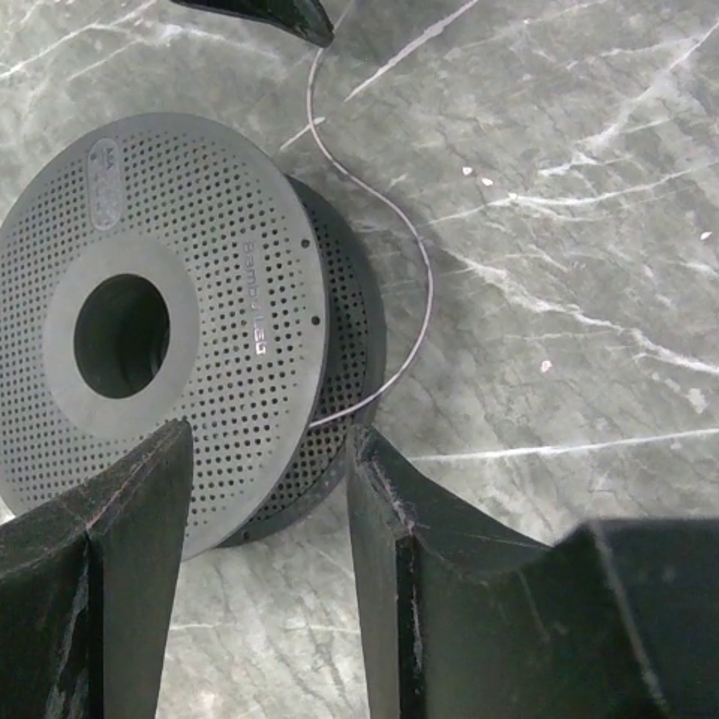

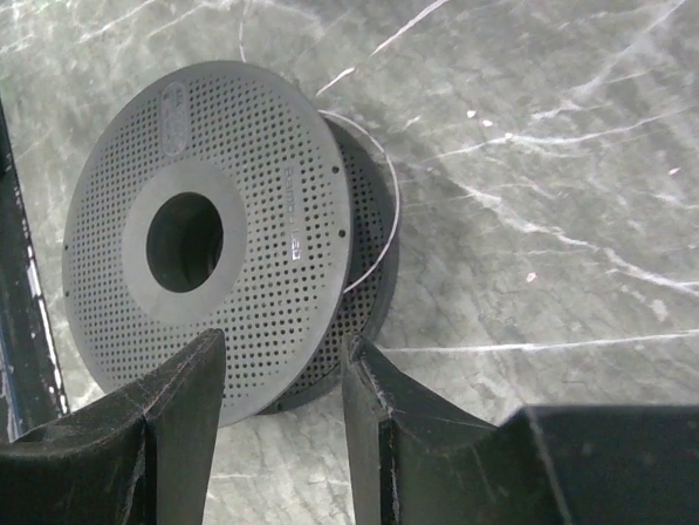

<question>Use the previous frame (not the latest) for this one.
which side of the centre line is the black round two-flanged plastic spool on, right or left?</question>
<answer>left</answer>
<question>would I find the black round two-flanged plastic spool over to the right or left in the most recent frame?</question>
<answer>left</answer>
